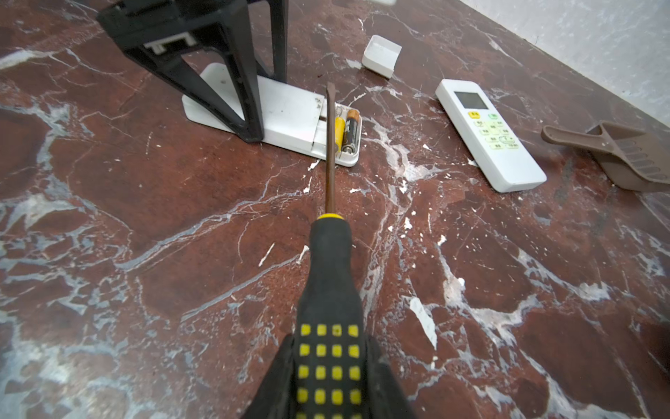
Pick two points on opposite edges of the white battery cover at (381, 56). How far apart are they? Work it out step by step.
Actual size ≈ 3.9 cm
Opposite edges: (365, 48), (395, 63)
Size in pixels = √((395 − 365)² + (63 − 48)²) = 34 px
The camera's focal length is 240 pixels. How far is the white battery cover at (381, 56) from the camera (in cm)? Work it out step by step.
Distance = focal length × actual size ÷ size in pixels = 240 × 3.9 ÷ 34 = 27.5 cm
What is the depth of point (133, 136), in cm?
15.6
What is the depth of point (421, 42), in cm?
32.7
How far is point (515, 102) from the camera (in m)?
0.31
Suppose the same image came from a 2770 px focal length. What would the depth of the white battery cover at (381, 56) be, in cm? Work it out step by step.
Distance = focal length × actual size ÷ size in pixels = 2770 × 3.9 ÷ 34 = 317.7 cm
